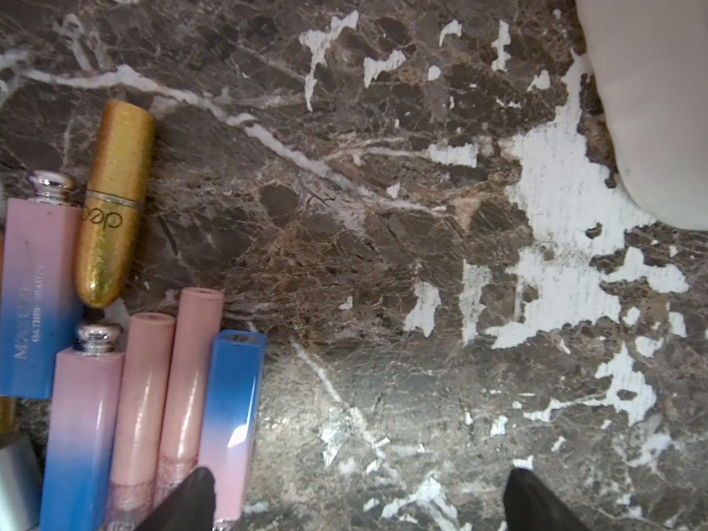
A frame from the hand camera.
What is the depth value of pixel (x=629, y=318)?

18.0 cm.

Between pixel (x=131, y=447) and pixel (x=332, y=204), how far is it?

12.5 cm.

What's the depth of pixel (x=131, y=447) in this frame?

14.8 cm.

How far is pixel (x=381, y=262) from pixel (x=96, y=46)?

14.3 cm.

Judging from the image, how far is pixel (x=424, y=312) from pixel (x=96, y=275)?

13.5 cm.

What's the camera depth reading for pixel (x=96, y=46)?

15.3 cm.

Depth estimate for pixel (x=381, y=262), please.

16.7 cm.

